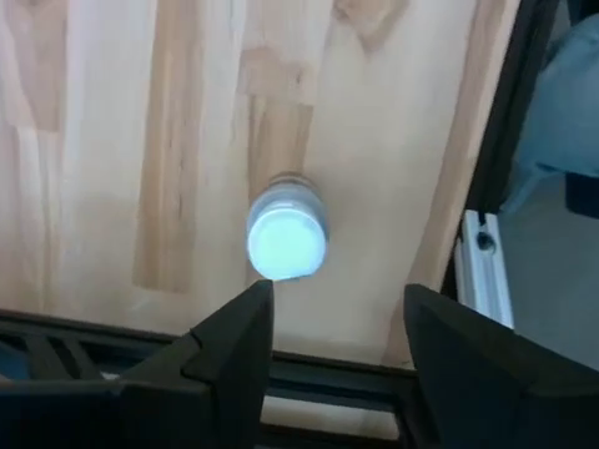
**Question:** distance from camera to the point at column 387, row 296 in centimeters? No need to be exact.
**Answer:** roughly 25 centimeters

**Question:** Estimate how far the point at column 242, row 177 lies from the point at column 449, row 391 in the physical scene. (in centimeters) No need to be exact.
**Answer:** roughly 17 centimeters

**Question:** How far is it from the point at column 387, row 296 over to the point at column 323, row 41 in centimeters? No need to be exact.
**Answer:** roughly 15 centimeters

